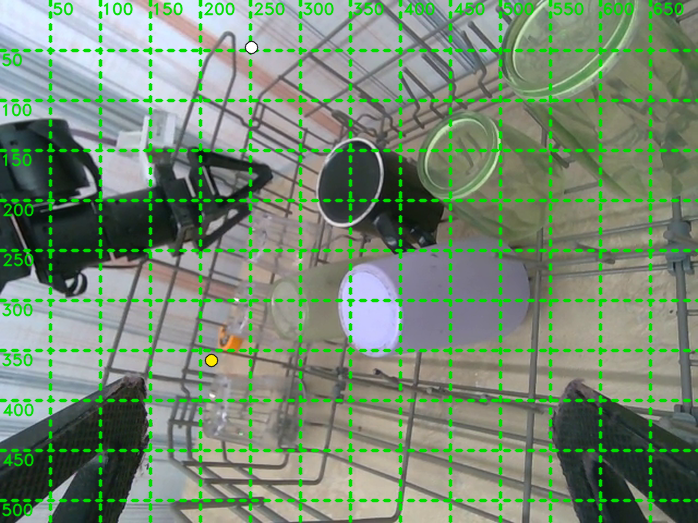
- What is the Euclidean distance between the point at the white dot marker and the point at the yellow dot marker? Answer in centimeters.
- Around 55.5 cm.
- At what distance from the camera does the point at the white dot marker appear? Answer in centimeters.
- Around 59.3 cm.
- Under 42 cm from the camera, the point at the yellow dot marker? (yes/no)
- No.
